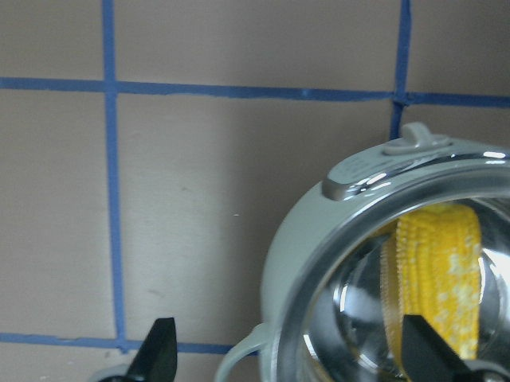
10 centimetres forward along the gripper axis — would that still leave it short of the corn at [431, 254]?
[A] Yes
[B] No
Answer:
[B]
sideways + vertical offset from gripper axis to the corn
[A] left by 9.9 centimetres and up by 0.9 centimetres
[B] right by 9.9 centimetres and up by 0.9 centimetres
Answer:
[B]
